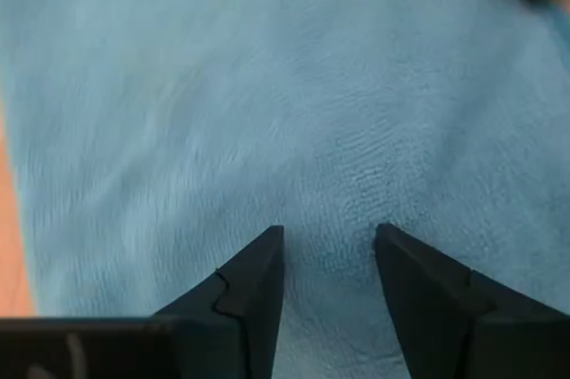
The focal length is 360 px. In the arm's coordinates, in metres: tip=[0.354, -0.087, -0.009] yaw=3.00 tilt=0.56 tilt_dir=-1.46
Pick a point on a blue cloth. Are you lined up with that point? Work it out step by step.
Blue cloth: pixel (330, 121)
Going straight down, the gripper lands at: (333, 243)
Offset right in the picture ≈ 0.000 m
Offset up in the picture ≈ 0.038 m
Picture right, in the arm's axes = (cos(yaw), sin(yaw)) = (cos(3.00), sin(3.00)) = (-0.990, 0.141)
Picture up, in the arm's axes = (-sin(yaw), cos(yaw)) = (-0.141, -0.990)
Move = offset right × picture right + offset up × picture up = 0.000 × (-0.990, 0.141) + 0.038 × (-0.141, -0.990) = (-0.005, -0.038) m
Goal = tip + move = (0.354, -0.087) + (-0.005, -0.038) = (0.349, -0.125) m
Length of the move = √((-0.005)² + (-0.038)²) = 0.038 m
Lined up (within 0.02 m)? 0.038 ≥ 0.02, so no
